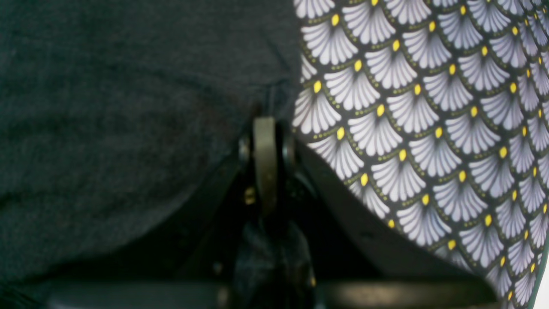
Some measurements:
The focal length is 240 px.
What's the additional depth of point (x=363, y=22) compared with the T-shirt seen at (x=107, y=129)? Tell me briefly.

3.0 centimeters farther.

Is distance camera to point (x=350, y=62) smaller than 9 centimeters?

No.

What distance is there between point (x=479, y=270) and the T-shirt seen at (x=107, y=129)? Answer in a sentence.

My estimate is 21.4 centimeters.

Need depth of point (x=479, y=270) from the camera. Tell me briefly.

Roughly 13.8 centimeters from the viewpoint.

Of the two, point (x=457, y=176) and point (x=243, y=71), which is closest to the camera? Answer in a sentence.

I'd say point (x=243, y=71).

